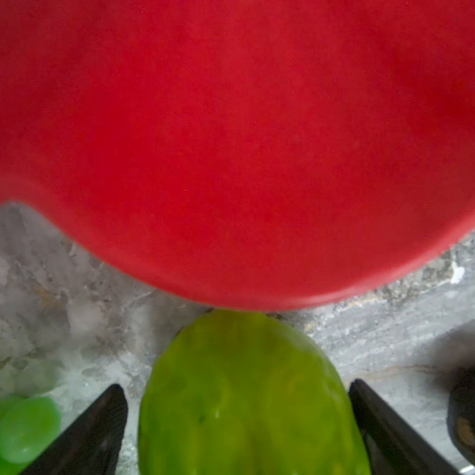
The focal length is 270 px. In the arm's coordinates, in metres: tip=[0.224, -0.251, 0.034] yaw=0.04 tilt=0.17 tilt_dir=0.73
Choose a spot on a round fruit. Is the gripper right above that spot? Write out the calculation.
Round fruit: pixel (246, 411)
Going straight down, the gripper lands at: (225, 348)
Error right in the picture ≈ 0.001 m
Error up in the picture ≈ 0.019 m (measured parallel to the ground, though from here the point appears below the landing spot)
Picture right, in the arm's axes = (cos(yaw), sin(yaw)) = (cos(0.04), sin(0.04)) = (0.999, 0.040)
Picture up, in the arm's axes = (-sin(yaw), cos(yaw)) = (-0.040, 0.999)
Move = error right × picture right + error up × picture up = 0.001 × (0.999, 0.040) + 0.019 × (-0.040, 0.999) = (0.000, 0.019) m
Goal = tip + move = (0.224, -0.251) + (0.000, 0.019) = (0.224, -0.232) m
Distance to move = √(0.000² + 0.019²) = 0.019 m
Lined up (within 0.02 m)? 0.019 < 0.02, so yes
